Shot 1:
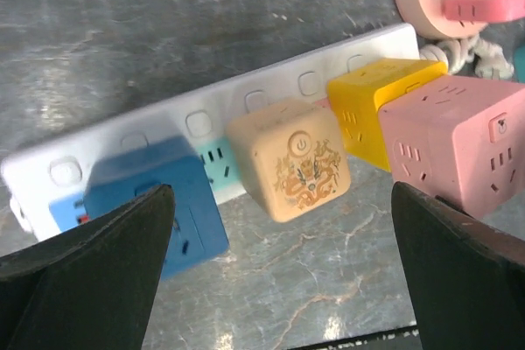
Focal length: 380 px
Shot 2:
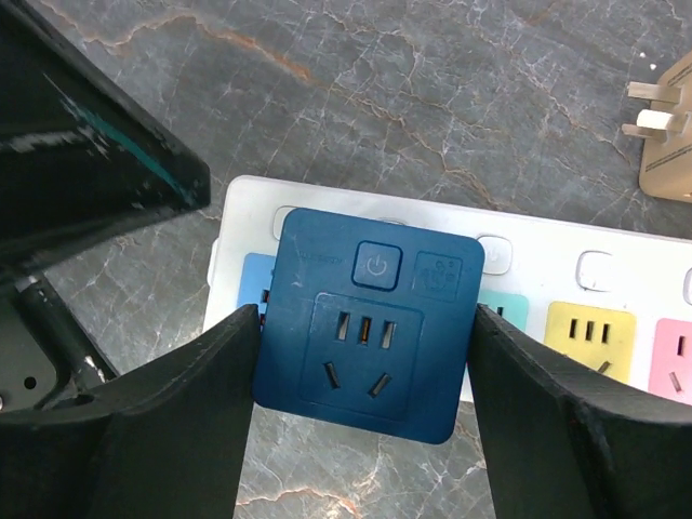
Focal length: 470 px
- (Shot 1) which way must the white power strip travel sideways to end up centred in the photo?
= right
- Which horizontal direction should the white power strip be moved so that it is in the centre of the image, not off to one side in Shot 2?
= left
